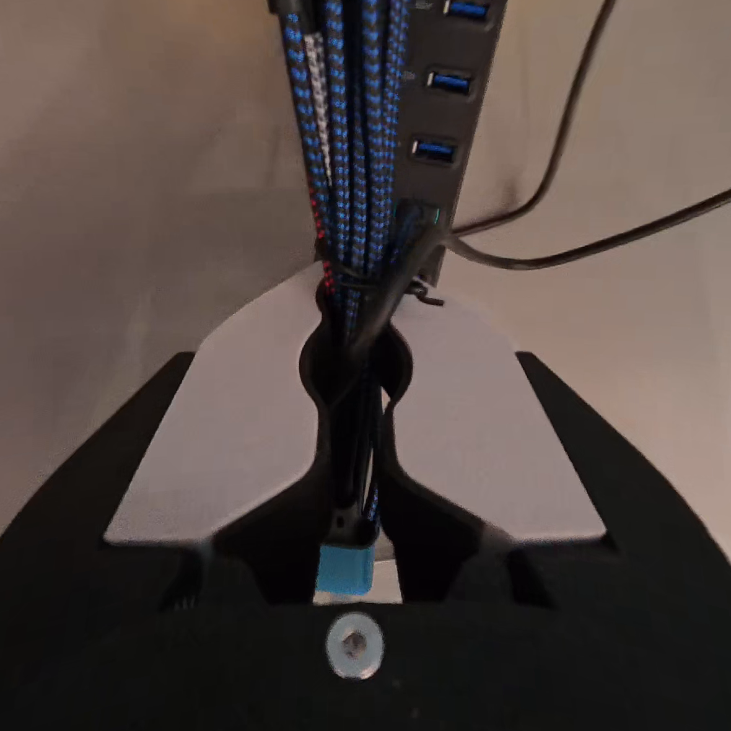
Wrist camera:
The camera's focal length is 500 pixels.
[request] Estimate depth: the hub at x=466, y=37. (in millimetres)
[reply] About 145 millimetres from the camera.
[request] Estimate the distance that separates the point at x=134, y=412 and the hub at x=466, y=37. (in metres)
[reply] Around 0.145 metres, point to point.
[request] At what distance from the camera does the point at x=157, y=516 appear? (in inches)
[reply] Estimated at 2.8 inches.
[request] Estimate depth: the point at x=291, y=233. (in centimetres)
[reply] Estimated at 24.8 centimetres.
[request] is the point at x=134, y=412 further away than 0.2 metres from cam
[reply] Nope.
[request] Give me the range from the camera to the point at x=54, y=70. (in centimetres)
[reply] It's 22.9 centimetres away.
